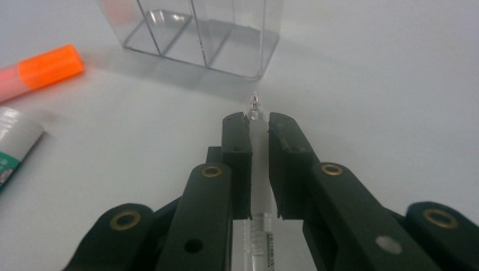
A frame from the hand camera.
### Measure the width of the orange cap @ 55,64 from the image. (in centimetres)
approx. 2.2 cm

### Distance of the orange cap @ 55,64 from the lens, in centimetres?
approx. 18.2 cm

